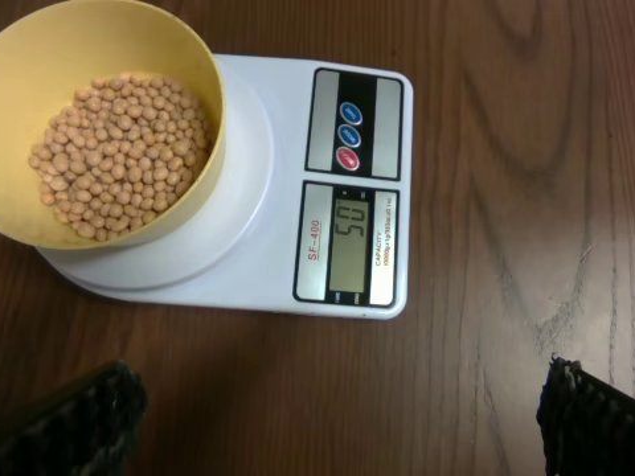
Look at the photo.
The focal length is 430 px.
Going by depth from the camera, is the grains near (119, 152) the nearer one relative to point (622, 70)? Answer in JSON. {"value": true}
Tell me how far into the scene point (27, 183) sits, measured from the camera. In mm, please. Answer in JSON. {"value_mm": 222}
Estimate the camera's range to the scale near (252, 173). In mm, please. Answer in JSON. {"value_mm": 235}
Distance of the bowl near (27, 66) from camera < 100 millimeters? Answer in JSON. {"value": false}
Point (146, 57) closer than 150 millimeters to the lens? Answer in JSON. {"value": false}
Taking depth into account, what's the distance between the scale near (252, 173) and the bowl near (27, 66) (mm)? Answer in JSON. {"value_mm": 117}
Need depth of point (89, 77) from the camera. In mm, please. Answer in JSON. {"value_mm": 236}
Give me the range from the camera to point (454, 33). In mm, please. Answer in JSON. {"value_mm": 288}
